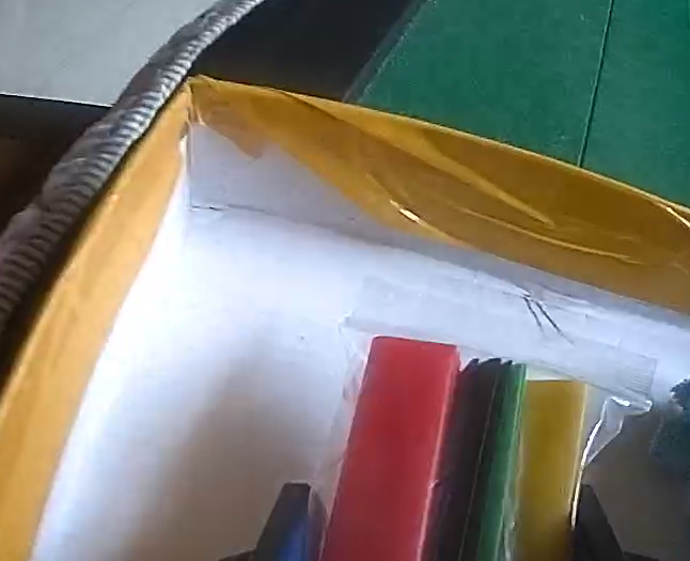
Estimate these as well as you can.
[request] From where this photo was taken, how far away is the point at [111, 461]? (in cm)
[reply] About 13.6 centimetres.
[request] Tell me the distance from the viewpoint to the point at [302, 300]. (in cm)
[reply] About 16.6 centimetres.
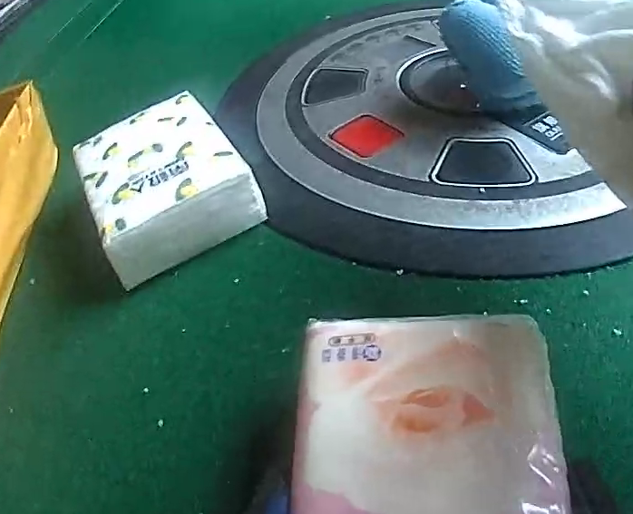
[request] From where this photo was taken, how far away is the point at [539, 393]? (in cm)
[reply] About 10.5 centimetres.
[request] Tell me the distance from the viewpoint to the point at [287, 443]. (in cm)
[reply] About 13.2 centimetres.
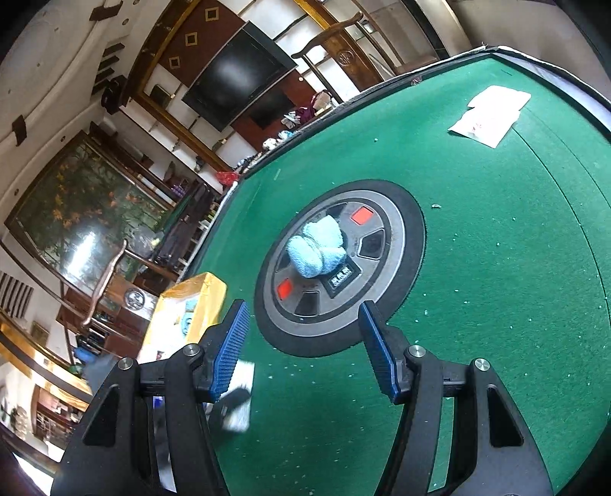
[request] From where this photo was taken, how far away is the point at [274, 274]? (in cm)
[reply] About 30.1 centimetres.
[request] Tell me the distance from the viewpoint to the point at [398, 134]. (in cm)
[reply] About 29.5 centimetres.
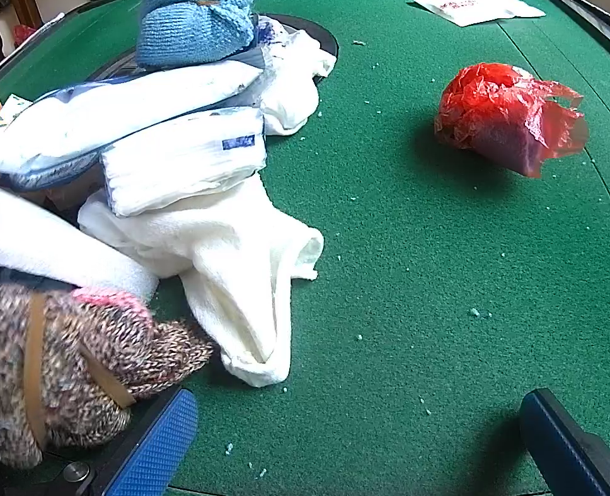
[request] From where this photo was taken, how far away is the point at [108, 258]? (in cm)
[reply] About 13.0 centimetres.
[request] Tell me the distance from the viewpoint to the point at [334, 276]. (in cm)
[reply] About 15.4 centimetres.
